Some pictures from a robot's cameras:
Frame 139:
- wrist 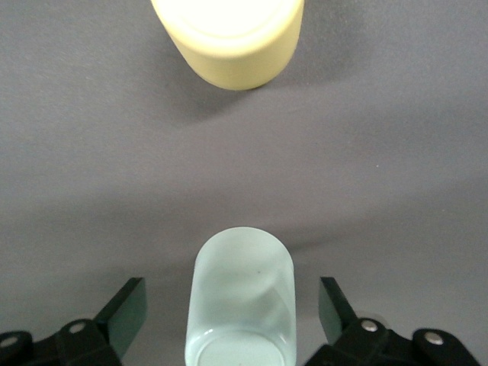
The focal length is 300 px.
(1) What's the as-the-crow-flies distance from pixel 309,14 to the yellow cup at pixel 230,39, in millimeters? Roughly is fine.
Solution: 97
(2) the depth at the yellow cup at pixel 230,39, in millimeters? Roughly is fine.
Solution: 107
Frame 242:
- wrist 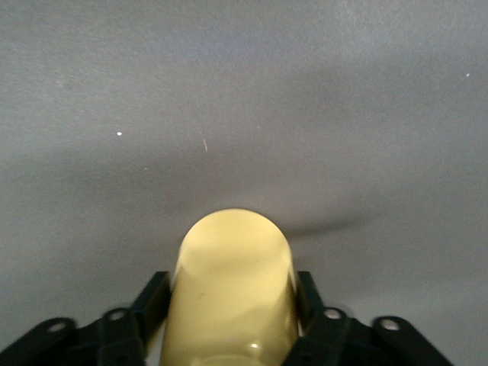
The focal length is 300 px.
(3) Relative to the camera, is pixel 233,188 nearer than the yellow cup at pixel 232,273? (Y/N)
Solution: N.
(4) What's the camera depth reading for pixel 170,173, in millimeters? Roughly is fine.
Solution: 165
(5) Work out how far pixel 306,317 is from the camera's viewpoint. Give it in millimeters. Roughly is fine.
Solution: 121
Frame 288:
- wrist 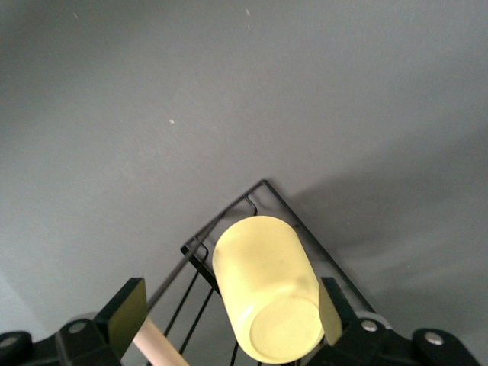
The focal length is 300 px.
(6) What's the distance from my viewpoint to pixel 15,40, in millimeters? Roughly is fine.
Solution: 327
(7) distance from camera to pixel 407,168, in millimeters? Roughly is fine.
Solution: 277
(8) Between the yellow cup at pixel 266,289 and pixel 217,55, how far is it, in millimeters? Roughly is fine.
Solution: 223
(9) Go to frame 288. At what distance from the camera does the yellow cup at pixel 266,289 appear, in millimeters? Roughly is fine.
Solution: 173
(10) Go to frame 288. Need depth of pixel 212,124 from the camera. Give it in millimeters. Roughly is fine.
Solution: 305
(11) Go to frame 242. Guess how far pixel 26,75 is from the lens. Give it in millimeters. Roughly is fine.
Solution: 146
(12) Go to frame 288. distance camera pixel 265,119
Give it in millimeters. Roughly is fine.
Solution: 293
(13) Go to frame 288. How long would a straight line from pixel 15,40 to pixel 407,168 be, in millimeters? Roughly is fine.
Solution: 437
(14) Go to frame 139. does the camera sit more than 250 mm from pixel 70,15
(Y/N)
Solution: N.
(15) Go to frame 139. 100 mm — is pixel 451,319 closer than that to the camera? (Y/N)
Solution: N.
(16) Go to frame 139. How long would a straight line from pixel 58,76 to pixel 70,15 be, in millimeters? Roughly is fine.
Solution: 37
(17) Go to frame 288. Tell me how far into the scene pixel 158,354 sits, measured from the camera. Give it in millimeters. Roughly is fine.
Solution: 172
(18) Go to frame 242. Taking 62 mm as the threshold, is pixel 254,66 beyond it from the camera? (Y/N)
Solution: Y.
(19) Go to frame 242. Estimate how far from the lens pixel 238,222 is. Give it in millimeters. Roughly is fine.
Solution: 162
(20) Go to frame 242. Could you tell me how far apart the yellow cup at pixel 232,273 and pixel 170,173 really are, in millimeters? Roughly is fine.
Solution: 68
